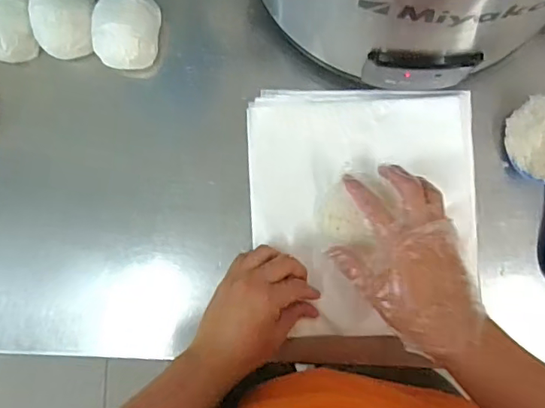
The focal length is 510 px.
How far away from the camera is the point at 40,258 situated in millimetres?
647

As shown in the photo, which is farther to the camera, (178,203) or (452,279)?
(178,203)

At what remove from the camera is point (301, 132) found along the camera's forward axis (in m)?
0.609

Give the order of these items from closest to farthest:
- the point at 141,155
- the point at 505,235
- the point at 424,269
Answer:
the point at 424,269 < the point at 505,235 < the point at 141,155

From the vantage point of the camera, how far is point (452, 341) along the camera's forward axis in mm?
457

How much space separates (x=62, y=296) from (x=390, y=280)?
1.304 ft

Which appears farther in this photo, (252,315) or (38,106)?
(38,106)

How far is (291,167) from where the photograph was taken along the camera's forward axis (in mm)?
610

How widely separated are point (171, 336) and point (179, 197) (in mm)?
166

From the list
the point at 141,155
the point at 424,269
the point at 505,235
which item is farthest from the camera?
the point at 141,155

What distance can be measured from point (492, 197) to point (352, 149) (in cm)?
17.1

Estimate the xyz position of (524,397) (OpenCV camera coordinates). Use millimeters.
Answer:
(204, 155, 424)

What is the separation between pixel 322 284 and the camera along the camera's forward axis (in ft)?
1.976

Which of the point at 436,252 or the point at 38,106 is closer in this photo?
the point at 436,252

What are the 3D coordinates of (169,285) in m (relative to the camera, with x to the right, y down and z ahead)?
(-0.124, 0.097, 0.629)

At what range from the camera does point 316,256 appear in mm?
603

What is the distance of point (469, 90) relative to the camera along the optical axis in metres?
0.594

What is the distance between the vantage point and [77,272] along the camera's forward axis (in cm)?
64.2

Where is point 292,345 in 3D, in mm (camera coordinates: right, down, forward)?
(22, 156, 584)

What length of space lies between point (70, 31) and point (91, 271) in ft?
0.964

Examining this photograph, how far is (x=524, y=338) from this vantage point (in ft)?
1.915

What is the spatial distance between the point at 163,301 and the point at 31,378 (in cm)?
122.4

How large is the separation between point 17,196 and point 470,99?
1.889 ft
